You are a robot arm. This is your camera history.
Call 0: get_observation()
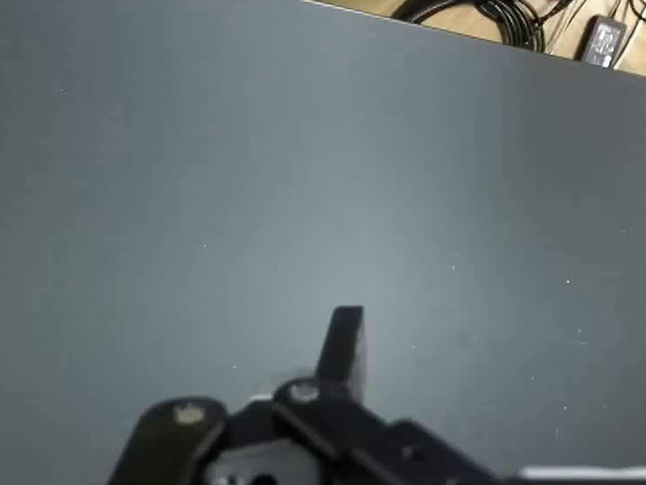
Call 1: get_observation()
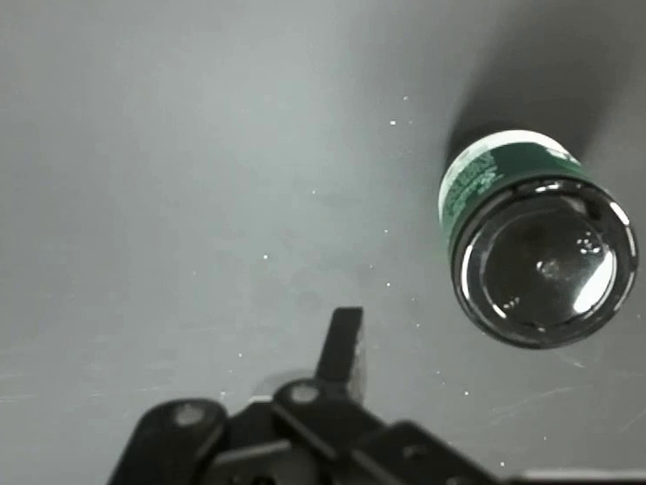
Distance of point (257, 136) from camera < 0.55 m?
yep

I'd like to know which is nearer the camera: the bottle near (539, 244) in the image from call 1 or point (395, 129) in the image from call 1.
the bottle near (539, 244) in the image from call 1

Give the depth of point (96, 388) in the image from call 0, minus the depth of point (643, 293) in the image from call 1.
0.347 m

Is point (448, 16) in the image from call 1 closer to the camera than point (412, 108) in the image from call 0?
yep

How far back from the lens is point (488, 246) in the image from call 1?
0.202 m

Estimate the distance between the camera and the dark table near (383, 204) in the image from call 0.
0.609 m

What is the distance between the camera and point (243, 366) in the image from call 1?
0.368 m

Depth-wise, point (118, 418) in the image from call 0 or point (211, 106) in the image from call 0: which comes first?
point (211, 106) in the image from call 0

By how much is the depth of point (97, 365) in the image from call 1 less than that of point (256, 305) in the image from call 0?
0.269 m

